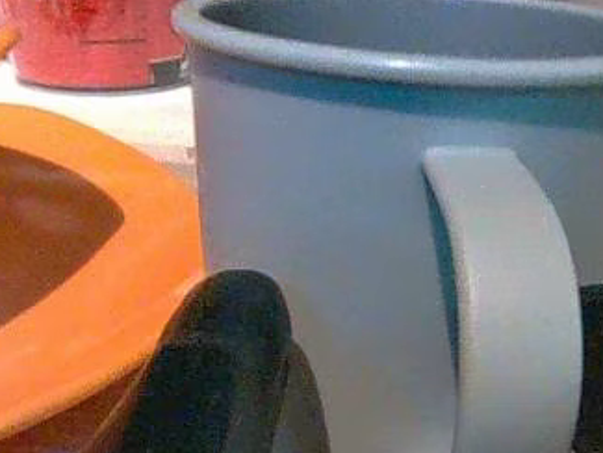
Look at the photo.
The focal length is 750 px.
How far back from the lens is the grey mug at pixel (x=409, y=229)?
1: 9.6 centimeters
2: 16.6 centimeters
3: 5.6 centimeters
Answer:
1
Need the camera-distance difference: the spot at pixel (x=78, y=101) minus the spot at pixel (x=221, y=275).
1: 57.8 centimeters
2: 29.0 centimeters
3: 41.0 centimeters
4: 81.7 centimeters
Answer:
2
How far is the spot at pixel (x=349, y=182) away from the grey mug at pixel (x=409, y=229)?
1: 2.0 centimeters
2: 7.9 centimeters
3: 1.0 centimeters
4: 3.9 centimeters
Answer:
3
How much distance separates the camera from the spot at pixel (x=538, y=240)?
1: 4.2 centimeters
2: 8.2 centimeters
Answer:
2
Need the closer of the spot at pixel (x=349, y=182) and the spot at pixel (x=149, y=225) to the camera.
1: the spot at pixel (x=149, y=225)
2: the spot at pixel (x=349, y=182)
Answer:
2
